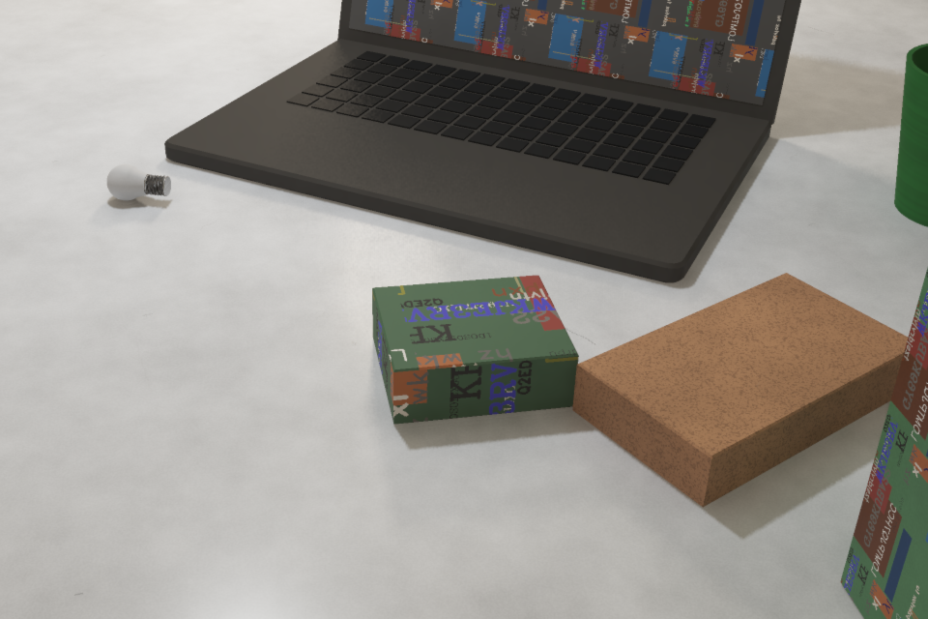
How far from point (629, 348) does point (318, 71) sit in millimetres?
406

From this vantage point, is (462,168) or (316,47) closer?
(462,168)

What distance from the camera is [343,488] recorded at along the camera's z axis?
0.47 meters

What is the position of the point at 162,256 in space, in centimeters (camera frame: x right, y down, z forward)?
(-16.1, -2.8, 62.2)

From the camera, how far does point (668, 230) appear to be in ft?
2.09

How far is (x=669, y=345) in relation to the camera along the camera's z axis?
51.6 cm

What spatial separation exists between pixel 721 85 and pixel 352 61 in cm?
26.2

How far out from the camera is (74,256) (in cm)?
61.9

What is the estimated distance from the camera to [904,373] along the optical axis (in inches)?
14.88

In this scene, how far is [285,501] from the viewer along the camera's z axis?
18.16 inches

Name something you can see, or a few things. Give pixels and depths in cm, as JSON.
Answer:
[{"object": "laptop", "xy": [523, 120], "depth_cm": 76.3}, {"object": "bulb", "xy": [135, 183], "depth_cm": 66.4}]

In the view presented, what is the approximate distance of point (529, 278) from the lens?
0.56 m

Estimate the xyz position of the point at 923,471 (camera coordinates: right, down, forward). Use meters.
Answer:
(0.146, 0.052, 0.372)

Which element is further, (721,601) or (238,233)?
(238,233)

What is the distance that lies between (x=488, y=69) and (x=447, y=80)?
0.04 m

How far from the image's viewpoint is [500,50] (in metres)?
0.84

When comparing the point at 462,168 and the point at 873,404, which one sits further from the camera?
the point at 462,168

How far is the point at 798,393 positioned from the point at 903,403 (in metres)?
0.11
